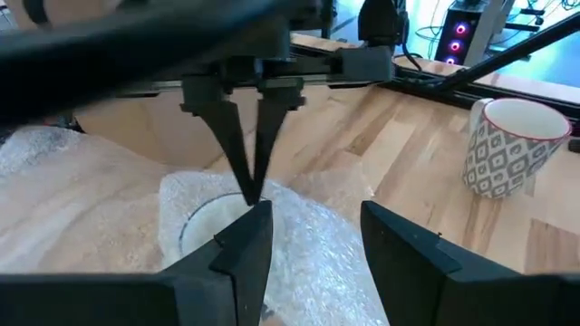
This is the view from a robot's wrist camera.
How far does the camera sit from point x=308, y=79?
~18.7 centimeters
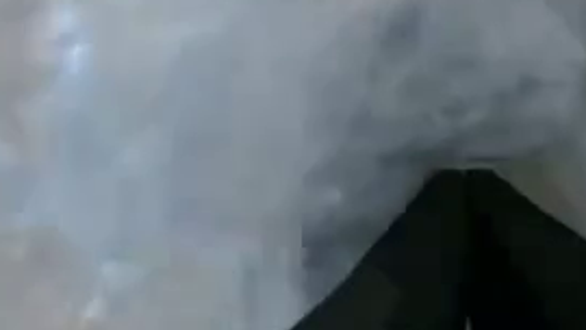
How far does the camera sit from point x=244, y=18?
~10.0 centimeters
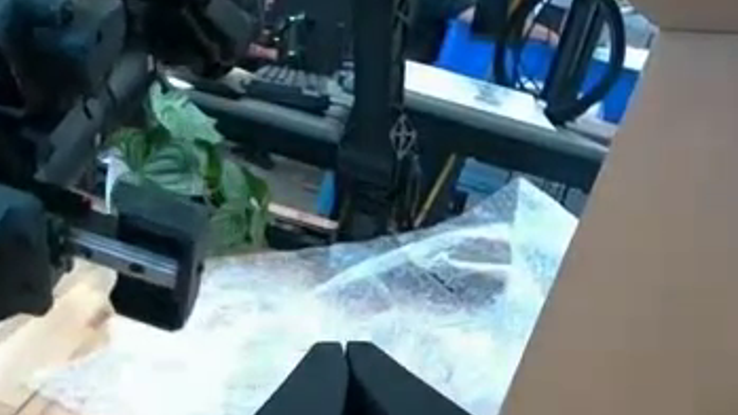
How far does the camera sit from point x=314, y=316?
~57.3 centimeters
